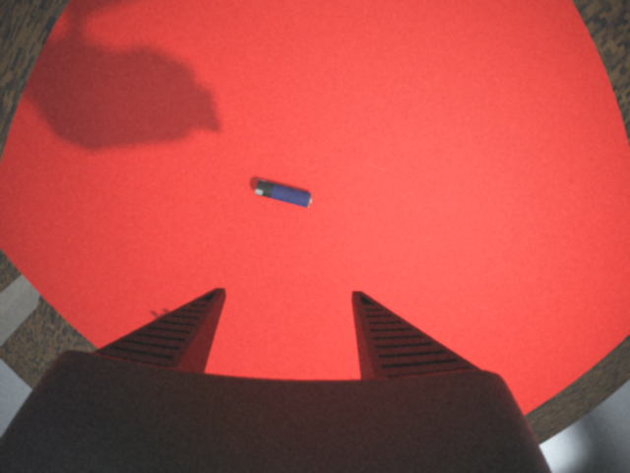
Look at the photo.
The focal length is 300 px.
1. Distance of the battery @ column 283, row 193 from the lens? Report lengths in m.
Somewhere near 0.267 meters.
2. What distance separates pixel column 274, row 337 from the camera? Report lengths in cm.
Looks like 36.4 centimeters.
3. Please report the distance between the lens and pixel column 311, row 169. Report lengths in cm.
Around 27.1 centimeters.
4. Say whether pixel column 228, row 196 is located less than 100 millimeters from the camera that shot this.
no
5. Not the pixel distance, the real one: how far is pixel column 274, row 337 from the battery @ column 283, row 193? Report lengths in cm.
19.2 centimeters
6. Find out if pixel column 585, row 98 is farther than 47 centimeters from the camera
no
